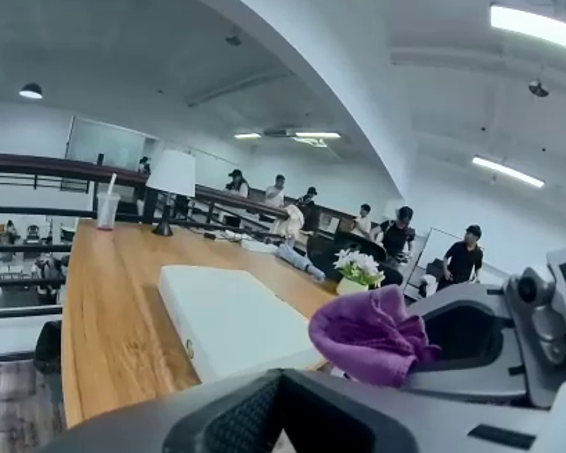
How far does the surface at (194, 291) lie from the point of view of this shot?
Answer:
About 0.37 m
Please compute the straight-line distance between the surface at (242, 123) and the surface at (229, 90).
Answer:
About 1.69 m
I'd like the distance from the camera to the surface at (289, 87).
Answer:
About 3.89 m
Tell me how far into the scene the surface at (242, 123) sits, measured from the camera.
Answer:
About 6.09 m
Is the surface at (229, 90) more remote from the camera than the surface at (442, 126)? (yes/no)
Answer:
Yes
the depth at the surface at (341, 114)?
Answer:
About 2.25 m
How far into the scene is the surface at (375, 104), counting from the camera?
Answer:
About 2.55 m
